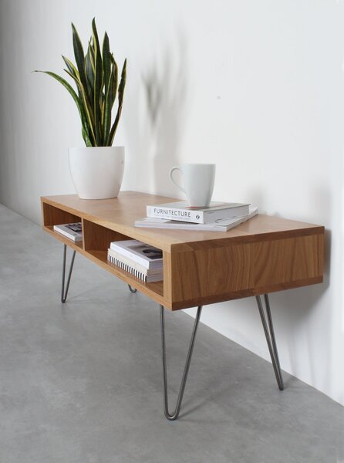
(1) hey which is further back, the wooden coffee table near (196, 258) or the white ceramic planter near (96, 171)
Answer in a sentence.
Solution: Seen from the camera, of the wooden coffee table near (196, 258) and the white ceramic planter near (96, 171) the further one is the white ceramic planter.
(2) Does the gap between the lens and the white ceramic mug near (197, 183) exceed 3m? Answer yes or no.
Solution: No
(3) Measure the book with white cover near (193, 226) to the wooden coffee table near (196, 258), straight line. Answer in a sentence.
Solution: In the real scene, the book with white cover near (193, 226) and the wooden coffee table near (196, 258) are separated by 0.13m, point to point.
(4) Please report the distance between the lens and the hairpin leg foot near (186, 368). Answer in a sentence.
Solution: The hairpin leg foot near (186, 368) appears at a camera distance of 1.81m.
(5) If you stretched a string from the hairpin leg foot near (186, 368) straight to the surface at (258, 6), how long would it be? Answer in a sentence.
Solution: The distance separating the hairpin leg foot near (186, 368) and the surface at (258, 6) is roughly 0.91m.
